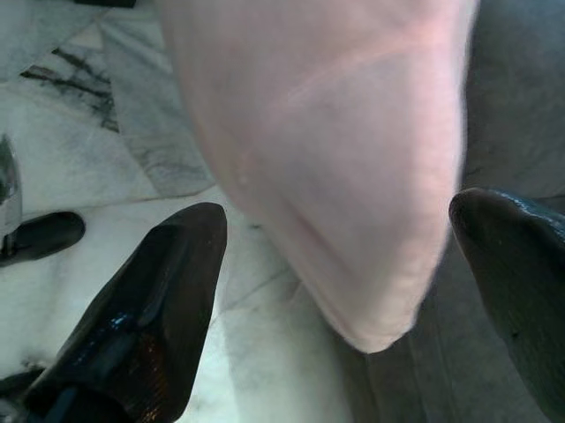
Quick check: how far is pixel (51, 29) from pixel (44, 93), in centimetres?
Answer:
Close to 15.2 centimetres.
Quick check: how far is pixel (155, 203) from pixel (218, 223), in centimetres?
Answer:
Close to 66.8 centimetres.
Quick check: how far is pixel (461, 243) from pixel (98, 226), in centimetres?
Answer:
Close to 68.7 centimetres.
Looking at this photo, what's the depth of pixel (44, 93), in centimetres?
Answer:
I'd estimate 69.0 centimetres.
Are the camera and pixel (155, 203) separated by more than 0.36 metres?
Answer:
Yes
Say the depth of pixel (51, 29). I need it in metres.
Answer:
It's 0.732 metres away.
